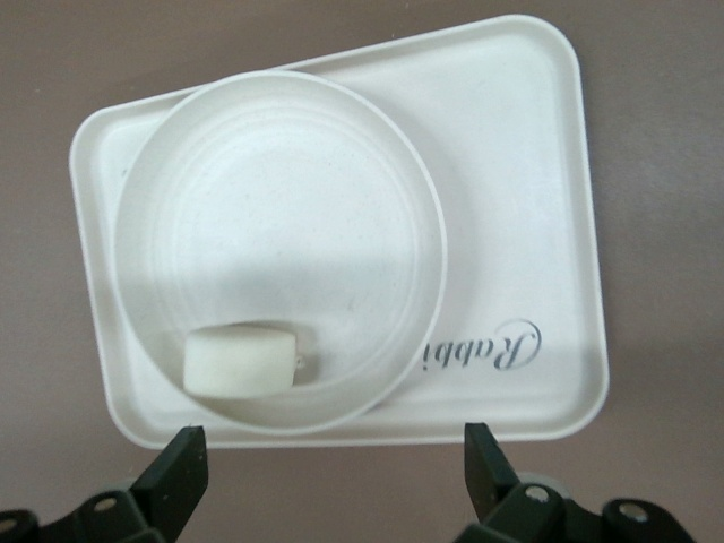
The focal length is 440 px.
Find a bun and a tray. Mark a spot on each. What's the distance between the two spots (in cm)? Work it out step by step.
Bun: pixel (239, 361), depth ≈ 24.9 cm
Tray: pixel (533, 170), depth ≈ 23.1 cm
Offset in the image plane ≈ 19.2 cm
Depth offset = 24.9 - 23.1 = 1.8 cm
Straight-line distance = √(offset in the image plane² + depth offset²) = √(19.2² + 1.8²) = 19.3 cm
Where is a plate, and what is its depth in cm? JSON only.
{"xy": [278, 227], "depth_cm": 26.3}
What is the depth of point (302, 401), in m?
0.269
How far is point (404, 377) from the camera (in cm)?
25.3
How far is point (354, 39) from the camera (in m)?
0.250
